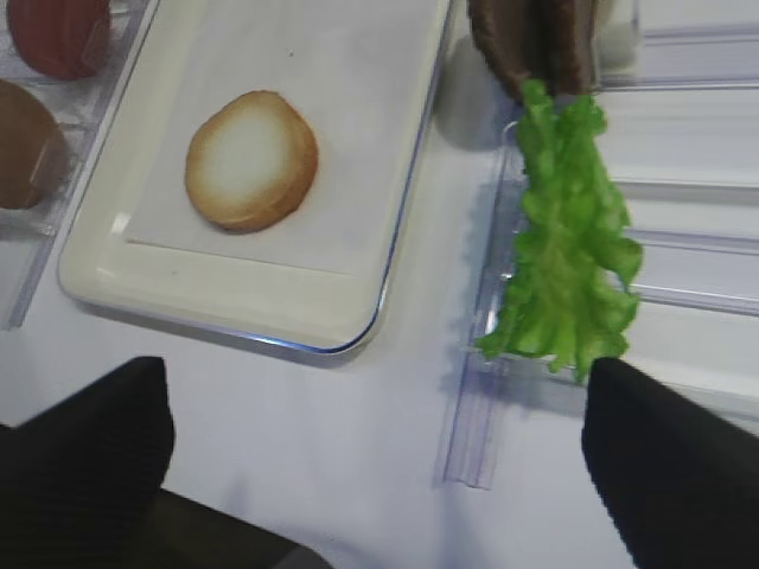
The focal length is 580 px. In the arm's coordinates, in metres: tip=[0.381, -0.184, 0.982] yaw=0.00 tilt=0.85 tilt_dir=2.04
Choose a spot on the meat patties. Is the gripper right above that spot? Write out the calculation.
Meat patties: at (21, 148)
Where the gripper would land: (551, 437)
Error right in the picture ≈ -0.356 m
Error up in the picture ≈ 0.215 m
Picture right, in the arm's axes = (cos(yaw), sin(yaw)) = (cos(0.00), sin(0.00)) = (1.000, 0.000)
Picture up, in the arm's axes = (-sin(yaw), cos(yaw)) = (0.000, 1.000)
Move = error right · picture right + error up · picture up = -0.356 · (1.000, 0.000) + 0.215 · (0.000, 1.000) = (-0.356, 0.215) m
Goal = tip + move = (0.381, -0.184) + (-0.356, 0.215) = (0.025, 0.031) m
Distance to move = √((-0.356)² + 0.215²) = 0.416 m
Lined up (within 0.02 m)? 0.416 ≥ 0.02, so no
